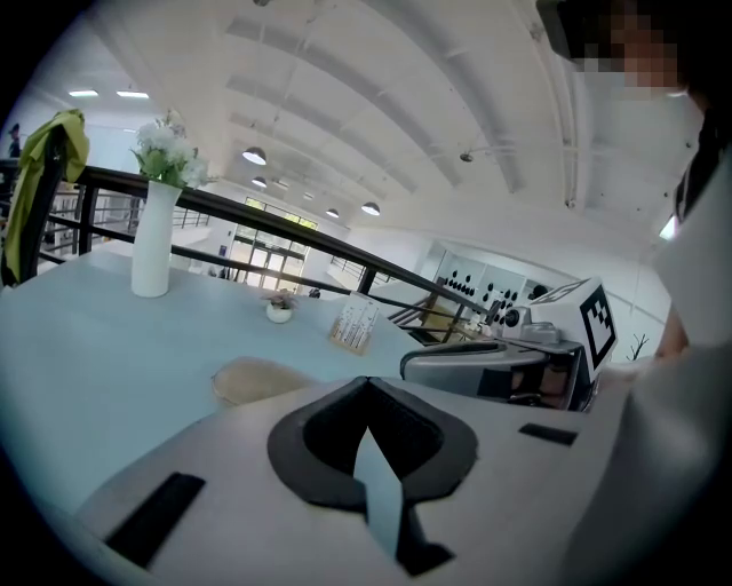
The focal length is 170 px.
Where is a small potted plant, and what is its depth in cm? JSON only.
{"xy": [280, 306], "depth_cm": 37.4}
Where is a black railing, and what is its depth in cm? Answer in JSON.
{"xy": [374, 267], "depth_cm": 90.1}
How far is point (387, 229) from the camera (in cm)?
539.5
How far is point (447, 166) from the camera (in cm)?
305.0
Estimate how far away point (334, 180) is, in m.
4.694
